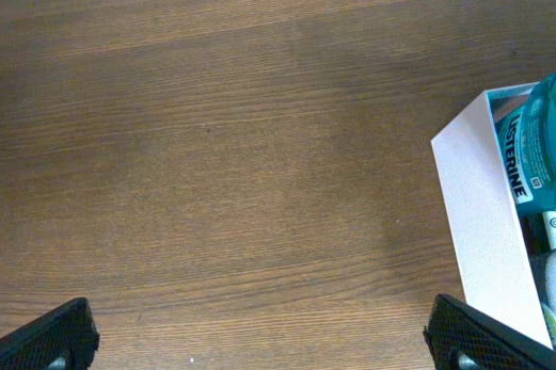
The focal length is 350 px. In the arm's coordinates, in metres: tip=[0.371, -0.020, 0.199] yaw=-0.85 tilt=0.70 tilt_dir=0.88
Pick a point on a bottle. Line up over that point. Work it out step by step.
Bottle: pixel (552, 132)
Going straight down, the gripper lands at: (293, 287)
Gap right in the image ~ 0.141 m
Gap up in the image ~ 0.085 m
Image right, in the arm's axes = (cos(yaw), sin(yaw)) = (cos(-0.85), sin(-0.85)) = (0.660, -0.751)
Image up, in the arm's axes = (-sin(yaw), cos(yaw)) = (0.751, 0.660)
Move = gap right * image right + gap up * image up = 0.141 * (0.660, -0.751) + 0.085 * (0.751, 0.660) = (0.157, -0.050) m
New position = tip + move = (0.371, -0.020) + (0.157, -0.050) = (0.528, -0.070) m
Length of the move = sqrt(0.157**2 + (-0.050)**2) = 0.165 m
Lined up already (within 0.02 m)? 0.165 >= 0.02, so no
